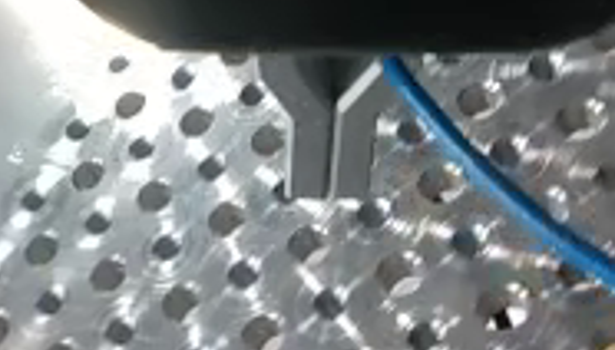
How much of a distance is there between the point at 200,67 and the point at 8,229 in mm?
58

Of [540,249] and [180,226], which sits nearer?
[540,249]

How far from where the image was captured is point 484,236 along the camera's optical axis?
0.619ft

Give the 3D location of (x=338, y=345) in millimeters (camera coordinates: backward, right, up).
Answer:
(-187, 6, -31)

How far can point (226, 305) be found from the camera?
0.653 ft

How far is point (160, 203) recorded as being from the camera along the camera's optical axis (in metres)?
0.218

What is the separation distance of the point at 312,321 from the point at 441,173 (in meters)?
0.039

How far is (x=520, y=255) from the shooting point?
0.184 meters

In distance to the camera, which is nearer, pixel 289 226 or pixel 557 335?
pixel 557 335

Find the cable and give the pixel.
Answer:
(613, 279)

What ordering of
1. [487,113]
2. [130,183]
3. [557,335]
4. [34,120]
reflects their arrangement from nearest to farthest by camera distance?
[557,335], [487,113], [130,183], [34,120]

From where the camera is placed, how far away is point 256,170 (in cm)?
21.4

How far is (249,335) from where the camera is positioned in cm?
19.4

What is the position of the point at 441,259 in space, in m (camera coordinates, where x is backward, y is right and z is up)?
(-0.189, 0.025, -0.016)

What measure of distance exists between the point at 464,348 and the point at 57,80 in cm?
12.5

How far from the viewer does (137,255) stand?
0.212 meters

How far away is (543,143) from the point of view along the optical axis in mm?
194
